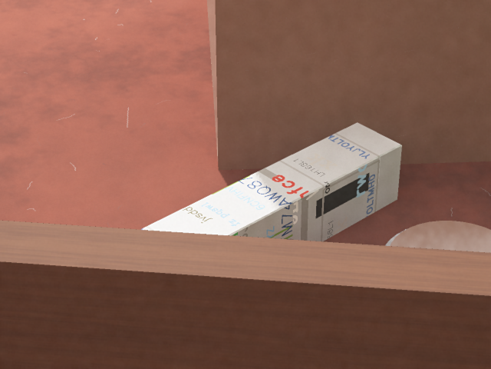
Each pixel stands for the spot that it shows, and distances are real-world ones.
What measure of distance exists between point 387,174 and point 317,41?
0.322ft

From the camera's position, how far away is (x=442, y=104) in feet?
2.51

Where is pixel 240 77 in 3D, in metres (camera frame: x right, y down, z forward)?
(-0.003, -0.071, 0.746)

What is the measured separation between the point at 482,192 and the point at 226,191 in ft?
0.62

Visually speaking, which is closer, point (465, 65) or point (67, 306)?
point (67, 306)

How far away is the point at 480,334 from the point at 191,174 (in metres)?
0.48

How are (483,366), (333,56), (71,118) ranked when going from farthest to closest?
(71,118), (333,56), (483,366)

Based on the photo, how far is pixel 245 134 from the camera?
0.77 metres

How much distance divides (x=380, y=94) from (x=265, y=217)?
0.15 meters

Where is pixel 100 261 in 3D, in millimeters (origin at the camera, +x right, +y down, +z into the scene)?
(-42, 22, 323)

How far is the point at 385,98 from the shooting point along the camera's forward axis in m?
0.76

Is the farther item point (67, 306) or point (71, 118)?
point (71, 118)

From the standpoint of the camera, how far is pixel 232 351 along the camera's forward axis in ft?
1.09

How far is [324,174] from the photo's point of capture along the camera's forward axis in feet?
2.29

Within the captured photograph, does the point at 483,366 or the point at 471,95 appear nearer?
the point at 483,366

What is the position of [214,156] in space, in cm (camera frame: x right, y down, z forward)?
(-2.2, -2.0, 80.0)

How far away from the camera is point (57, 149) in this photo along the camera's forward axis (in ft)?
2.65

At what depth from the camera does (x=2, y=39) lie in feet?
3.15

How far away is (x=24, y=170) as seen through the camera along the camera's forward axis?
78.6 centimetres

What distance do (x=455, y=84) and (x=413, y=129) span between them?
4.3 cm

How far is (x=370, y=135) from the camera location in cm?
73.8

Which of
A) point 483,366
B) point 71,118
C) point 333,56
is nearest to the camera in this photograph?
point 483,366

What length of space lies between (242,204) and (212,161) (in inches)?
5.03
